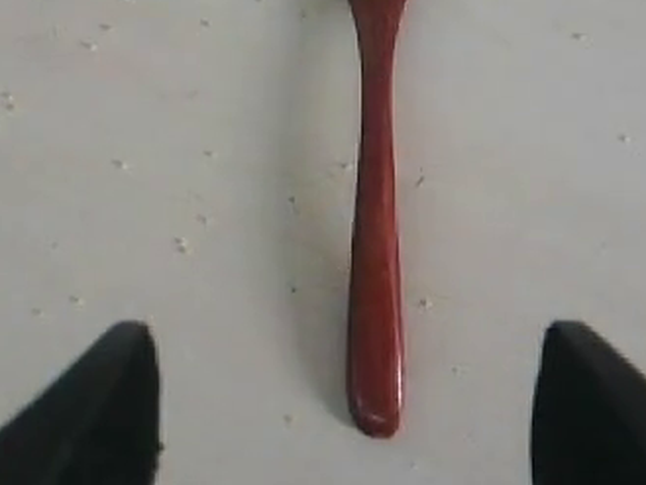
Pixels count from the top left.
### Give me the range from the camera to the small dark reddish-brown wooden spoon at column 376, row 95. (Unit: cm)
26.8

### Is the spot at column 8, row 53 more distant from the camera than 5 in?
Yep.

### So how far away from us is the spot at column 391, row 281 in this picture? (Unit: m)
0.264

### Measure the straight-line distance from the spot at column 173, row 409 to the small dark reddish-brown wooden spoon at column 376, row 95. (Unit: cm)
10.3

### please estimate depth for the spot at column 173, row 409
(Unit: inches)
10.8

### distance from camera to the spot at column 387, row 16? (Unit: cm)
26.8

